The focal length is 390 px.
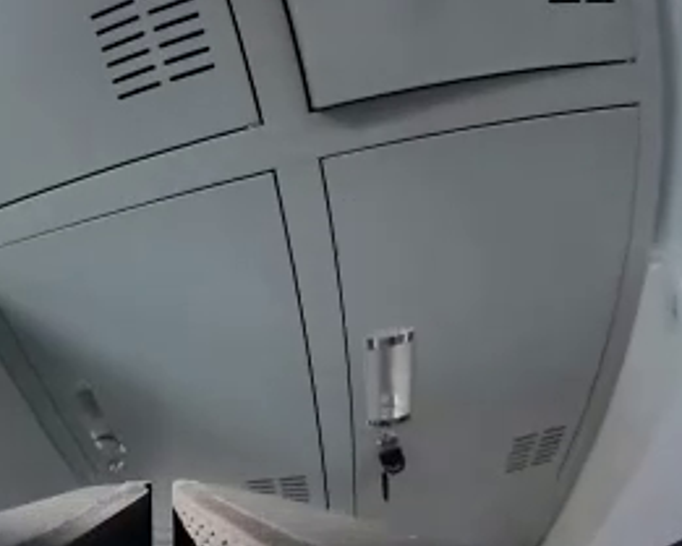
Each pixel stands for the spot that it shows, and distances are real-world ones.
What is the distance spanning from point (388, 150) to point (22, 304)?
31.5cm

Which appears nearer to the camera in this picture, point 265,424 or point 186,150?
point 186,150

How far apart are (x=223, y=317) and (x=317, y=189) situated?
122mm

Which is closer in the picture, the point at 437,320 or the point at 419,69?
the point at 419,69

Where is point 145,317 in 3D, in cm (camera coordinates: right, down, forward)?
(-15.3, 3.6, 28.7)

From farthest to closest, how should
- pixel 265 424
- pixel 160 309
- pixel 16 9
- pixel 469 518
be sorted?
pixel 469 518 → pixel 265 424 → pixel 160 309 → pixel 16 9

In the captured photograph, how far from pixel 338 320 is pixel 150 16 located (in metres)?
0.254

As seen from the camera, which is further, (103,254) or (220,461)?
(220,461)

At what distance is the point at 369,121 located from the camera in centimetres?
26.1

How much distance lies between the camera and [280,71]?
0.769 ft

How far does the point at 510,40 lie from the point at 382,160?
11.7cm

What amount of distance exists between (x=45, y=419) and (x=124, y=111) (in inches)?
13.03

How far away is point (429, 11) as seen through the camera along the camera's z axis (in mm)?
231

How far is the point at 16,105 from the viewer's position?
19.5 cm

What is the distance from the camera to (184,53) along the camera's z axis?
0.215 meters

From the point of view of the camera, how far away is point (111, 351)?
0.294 m

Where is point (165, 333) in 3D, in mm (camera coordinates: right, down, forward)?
(-139, 50, 297)

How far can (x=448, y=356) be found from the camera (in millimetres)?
358

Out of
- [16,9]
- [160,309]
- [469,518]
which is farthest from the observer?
[469,518]

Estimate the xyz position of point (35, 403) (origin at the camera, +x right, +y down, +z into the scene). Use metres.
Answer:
(-0.300, 0.139, 0.306)

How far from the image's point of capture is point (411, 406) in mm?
377

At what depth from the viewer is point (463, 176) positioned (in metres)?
0.290

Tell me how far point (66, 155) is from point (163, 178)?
73 millimetres
